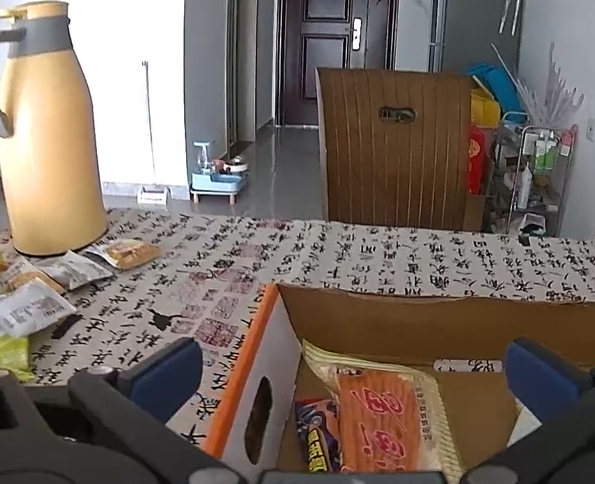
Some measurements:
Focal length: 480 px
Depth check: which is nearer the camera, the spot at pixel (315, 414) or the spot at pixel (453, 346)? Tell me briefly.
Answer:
The spot at pixel (315, 414), I think.
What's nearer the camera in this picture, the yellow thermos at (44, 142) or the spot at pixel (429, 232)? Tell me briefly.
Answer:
Going with the yellow thermos at (44, 142).
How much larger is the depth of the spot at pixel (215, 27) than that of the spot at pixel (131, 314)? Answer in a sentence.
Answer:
That's about 250.2 centimetres.
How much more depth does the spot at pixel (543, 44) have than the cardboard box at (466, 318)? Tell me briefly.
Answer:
Estimated 179.3 centimetres.
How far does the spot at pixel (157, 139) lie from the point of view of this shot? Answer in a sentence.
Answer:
The spot at pixel (157, 139) sits about 273.6 centimetres away.
